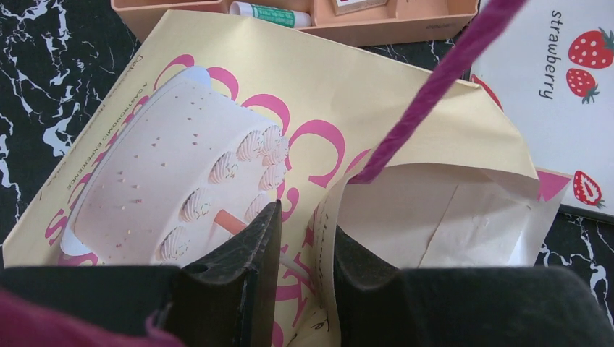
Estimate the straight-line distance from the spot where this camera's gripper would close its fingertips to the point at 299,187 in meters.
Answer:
0.018

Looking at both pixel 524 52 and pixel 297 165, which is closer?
pixel 297 165

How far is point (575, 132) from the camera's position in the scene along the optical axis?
33.9 centimetres

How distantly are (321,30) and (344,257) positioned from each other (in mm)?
264

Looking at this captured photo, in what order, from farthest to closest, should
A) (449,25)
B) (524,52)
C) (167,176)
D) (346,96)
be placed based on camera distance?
(524,52)
(449,25)
(346,96)
(167,176)

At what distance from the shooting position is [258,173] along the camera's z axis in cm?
16.1

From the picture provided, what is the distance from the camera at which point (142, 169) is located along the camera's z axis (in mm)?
149

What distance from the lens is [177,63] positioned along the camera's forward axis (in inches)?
7.75

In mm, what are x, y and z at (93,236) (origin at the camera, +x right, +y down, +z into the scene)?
(-94, 27, 139)

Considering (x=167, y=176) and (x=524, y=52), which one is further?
(x=524, y=52)

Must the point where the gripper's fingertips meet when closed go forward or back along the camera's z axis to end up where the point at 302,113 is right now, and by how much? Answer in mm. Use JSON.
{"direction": "forward", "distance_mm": 23}

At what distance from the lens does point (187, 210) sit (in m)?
0.143

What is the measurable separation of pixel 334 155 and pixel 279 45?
75 mm

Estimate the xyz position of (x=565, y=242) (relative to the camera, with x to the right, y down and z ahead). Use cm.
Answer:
(27.8, 7.0, 32.5)

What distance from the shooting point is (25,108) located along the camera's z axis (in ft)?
0.999

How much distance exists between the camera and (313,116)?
0.560 feet

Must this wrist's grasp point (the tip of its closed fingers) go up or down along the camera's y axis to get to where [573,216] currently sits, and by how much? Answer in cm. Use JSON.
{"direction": "down", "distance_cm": 2.4}

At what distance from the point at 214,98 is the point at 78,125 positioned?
223 millimetres

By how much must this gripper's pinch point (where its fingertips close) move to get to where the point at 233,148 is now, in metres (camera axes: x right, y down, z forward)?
(-0.031, -0.032, 0.004)

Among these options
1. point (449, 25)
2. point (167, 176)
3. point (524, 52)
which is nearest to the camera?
point (167, 176)

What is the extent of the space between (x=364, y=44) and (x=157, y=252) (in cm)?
29.4

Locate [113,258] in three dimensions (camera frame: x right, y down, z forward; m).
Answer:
(-0.083, 0.036, 0.137)

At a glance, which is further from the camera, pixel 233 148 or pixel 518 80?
pixel 518 80

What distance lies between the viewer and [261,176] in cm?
16.2

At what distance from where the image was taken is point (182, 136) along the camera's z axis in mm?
156

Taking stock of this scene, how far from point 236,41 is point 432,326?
190 millimetres

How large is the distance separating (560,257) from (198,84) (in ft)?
1.260
